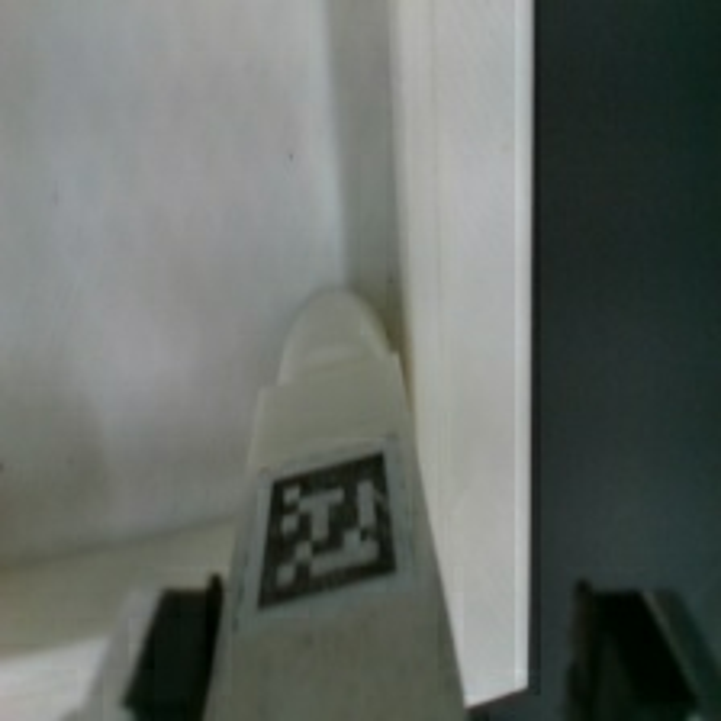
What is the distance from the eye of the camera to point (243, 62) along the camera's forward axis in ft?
0.41

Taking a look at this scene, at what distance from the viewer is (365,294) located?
0.447 ft

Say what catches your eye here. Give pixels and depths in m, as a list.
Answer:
- leg (333, 516): 0.073 m

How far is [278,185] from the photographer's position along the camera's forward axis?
0.425 feet

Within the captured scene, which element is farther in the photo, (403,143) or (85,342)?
(85,342)

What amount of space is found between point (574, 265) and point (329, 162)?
70mm

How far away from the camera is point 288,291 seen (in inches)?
5.32

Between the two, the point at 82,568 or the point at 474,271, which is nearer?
the point at 474,271

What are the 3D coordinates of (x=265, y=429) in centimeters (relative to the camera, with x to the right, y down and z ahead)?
(-1.8, 0.8, 9.1)

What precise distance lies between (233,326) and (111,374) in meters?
0.03

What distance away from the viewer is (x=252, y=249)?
132 mm

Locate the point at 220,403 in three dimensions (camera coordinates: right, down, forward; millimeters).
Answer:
(-40, 8, 140)

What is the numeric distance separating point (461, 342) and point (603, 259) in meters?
0.06

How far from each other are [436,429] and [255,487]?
50 millimetres

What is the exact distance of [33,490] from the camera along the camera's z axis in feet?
0.47

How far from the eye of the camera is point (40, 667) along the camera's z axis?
0.13 meters

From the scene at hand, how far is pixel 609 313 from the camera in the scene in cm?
14.6

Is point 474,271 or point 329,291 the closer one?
point 474,271
